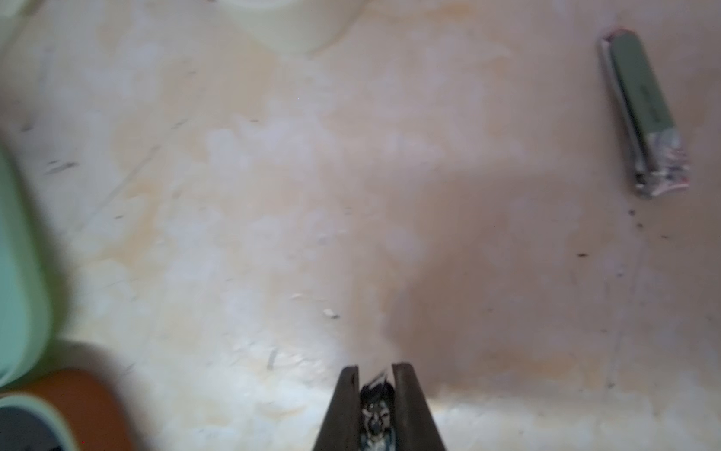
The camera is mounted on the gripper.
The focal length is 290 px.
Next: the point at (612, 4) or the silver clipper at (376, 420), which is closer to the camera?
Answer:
silver clipper at (376, 420)
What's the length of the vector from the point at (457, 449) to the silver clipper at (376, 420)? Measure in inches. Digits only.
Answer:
2.4
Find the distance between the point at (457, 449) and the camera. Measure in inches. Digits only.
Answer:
4.6
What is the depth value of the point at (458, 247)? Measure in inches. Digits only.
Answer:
4.6
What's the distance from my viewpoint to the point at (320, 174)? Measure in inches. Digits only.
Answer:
4.8
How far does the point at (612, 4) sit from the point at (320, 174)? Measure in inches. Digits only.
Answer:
5.0
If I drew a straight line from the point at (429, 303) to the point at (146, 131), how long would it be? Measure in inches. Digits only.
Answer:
5.6
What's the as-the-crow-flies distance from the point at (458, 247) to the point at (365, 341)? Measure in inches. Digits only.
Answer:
2.1
